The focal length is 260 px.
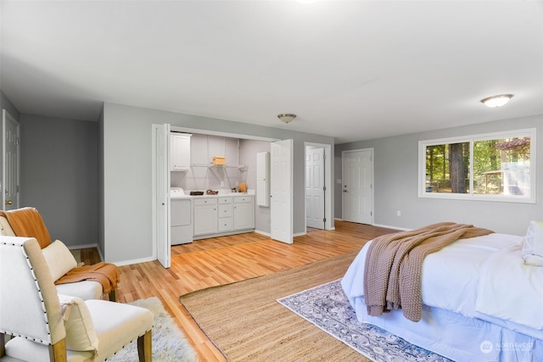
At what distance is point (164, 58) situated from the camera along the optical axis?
7.77ft

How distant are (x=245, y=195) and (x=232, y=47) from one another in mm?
4158

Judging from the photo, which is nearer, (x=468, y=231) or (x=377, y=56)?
(x=377, y=56)

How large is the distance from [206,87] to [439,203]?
5411 mm

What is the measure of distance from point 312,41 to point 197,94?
1837mm

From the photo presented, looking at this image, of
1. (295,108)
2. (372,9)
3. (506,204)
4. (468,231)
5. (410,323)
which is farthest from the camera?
(506,204)

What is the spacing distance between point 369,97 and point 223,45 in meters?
2.19

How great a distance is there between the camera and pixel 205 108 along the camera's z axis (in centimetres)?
399

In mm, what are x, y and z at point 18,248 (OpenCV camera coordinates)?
(-1121, 300, 1146)

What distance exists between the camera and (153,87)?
10.2 feet

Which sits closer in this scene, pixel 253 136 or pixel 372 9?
pixel 372 9

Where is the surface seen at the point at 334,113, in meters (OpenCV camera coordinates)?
(1.05, -1.13, 4.29)

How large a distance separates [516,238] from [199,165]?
5.43m

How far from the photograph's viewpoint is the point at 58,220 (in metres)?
4.58

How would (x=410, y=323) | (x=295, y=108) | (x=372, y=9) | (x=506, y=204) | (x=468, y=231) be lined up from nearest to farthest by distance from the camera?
(x=372, y=9) → (x=410, y=323) → (x=468, y=231) → (x=295, y=108) → (x=506, y=204)

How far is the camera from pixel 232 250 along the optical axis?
4.61m

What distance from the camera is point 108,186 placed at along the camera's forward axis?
3635 mm

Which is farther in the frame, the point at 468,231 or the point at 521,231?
the point at 521,231

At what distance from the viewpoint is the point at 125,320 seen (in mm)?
1485

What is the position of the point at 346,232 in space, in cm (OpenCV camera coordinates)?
(176, 121, 606)

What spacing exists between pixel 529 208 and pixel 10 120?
8298 millimetres

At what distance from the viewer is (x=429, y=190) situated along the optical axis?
19.2 feet

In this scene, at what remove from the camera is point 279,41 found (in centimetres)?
206
